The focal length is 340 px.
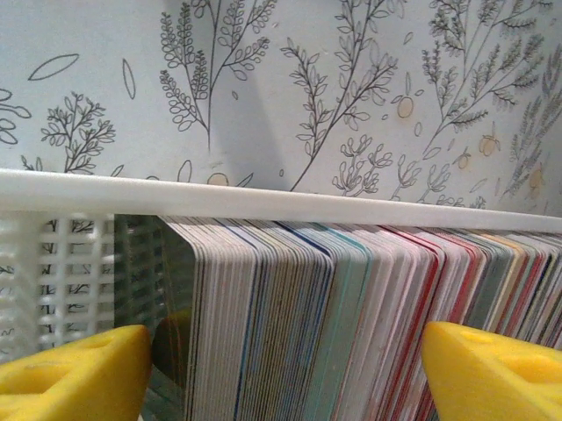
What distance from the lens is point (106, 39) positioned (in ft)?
0.31

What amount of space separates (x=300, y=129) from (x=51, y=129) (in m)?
0.08

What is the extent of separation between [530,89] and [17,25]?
0.744ft

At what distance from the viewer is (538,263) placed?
13.6 centimetres

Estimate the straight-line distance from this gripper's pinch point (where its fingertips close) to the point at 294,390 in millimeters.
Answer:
15

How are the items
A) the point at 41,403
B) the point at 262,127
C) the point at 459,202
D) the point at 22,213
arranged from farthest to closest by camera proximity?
1. the point at 459,202
2. the point at 262,127
3. the point at 22,213
4. the point at 41,403

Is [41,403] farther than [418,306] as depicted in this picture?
No

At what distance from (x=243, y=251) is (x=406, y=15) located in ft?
0.39

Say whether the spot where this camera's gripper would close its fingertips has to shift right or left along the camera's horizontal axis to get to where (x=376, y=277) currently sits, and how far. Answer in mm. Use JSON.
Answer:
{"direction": "right", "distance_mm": 24}

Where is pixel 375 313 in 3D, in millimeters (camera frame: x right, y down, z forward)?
(27, 30, 99)

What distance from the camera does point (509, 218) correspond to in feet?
0.48

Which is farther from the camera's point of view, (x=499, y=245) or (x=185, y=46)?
(x=499, y=245)

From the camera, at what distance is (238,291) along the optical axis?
77 millimetres

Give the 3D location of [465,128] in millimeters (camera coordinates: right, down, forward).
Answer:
(93, -42, 173)

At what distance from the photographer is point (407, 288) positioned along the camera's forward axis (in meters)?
0.10

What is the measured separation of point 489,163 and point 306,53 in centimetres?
13.1

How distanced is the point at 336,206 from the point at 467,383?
0.181 ft

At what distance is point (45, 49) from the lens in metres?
0.09

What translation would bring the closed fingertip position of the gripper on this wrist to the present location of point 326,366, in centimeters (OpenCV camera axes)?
(1.1, 0.9, 0.4)

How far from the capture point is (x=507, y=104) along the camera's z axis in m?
0.18

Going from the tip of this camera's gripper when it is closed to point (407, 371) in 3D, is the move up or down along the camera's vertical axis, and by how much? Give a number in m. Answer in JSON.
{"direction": "down", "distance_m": 0.020}

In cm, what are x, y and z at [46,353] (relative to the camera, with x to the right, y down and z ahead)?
(-5.3, 3.2, 7.5)

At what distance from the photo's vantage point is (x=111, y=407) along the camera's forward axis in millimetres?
68

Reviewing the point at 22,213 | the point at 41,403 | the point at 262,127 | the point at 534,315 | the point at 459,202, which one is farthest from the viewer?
the point at 459,202

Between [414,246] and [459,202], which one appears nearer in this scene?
[414,246]

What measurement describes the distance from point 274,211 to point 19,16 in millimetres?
81

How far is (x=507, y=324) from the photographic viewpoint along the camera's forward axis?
139 mm
